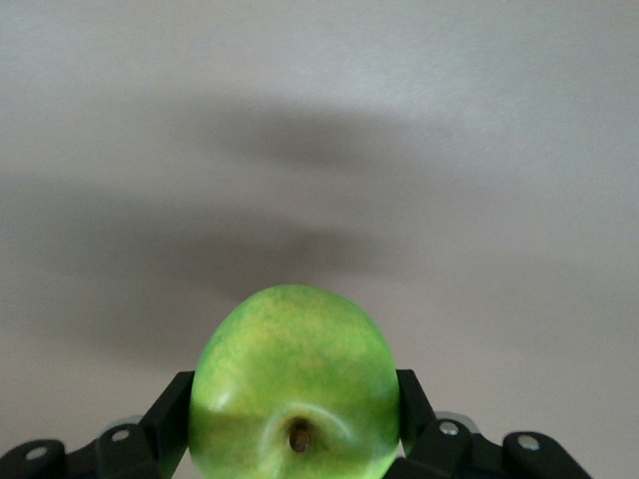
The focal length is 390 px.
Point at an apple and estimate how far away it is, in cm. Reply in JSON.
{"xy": [296, 389], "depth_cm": 12.2}
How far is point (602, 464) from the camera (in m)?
0.35
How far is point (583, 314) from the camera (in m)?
0.31
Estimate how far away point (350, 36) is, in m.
0.26
